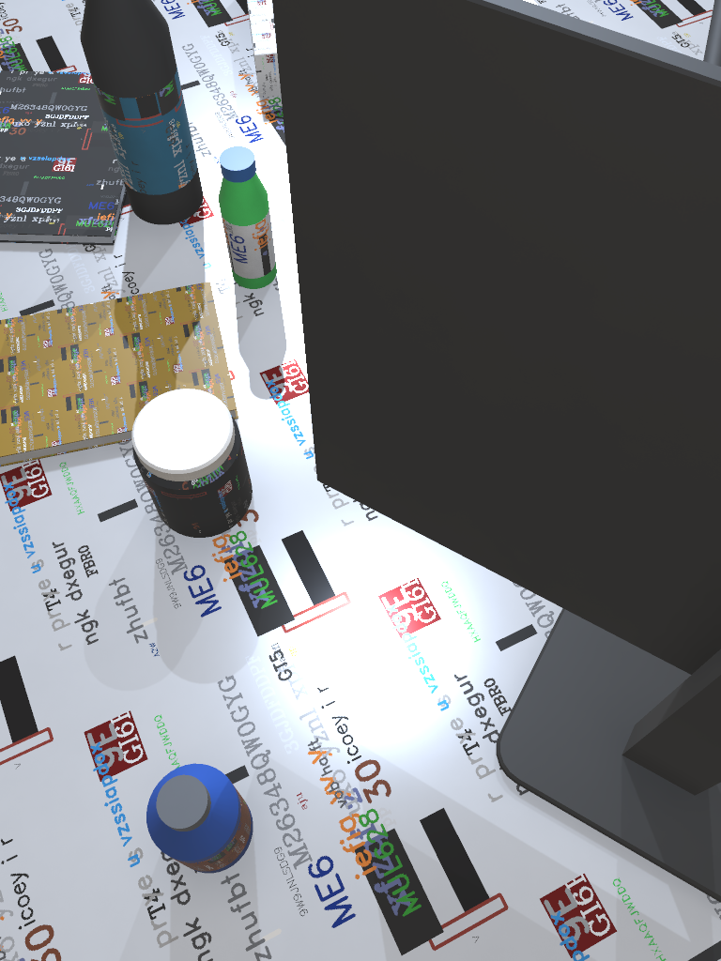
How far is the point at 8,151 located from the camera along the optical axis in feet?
3.059

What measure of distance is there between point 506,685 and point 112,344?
0.462 m

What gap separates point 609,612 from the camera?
52.6cm

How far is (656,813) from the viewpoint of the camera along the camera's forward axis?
2.004ft

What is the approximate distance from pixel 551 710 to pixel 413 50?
1.610ft

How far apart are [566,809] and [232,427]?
0.363 metres

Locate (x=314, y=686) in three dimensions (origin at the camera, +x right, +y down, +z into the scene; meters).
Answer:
(-0.035, 0.157, 0.665)

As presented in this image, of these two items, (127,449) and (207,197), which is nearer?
(127,449)

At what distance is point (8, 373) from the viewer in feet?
2.588

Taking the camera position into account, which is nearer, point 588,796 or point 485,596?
point 588,796

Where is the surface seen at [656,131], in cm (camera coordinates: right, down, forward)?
(9.0, -10.6, 26.4)

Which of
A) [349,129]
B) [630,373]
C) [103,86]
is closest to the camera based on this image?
[349,129]

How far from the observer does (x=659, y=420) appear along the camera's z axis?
14.43 inches

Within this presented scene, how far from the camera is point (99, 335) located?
80.9 centimetres

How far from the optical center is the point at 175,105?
79.7 centimetres

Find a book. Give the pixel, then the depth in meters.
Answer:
(56,161), 0.925 meters

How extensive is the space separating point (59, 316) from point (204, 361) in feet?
0.491

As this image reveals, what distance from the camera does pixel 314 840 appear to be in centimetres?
61.2
